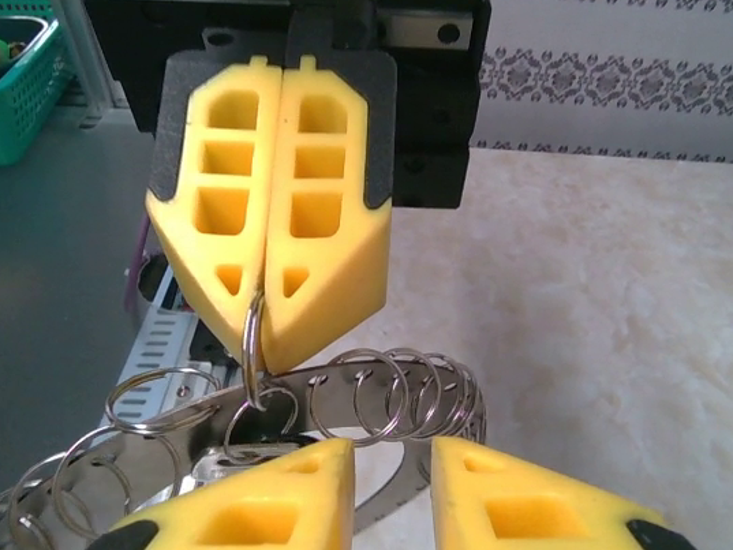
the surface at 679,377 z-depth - 44 cm
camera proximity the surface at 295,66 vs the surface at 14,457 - the surface at 295,66
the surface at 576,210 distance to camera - 60 cm
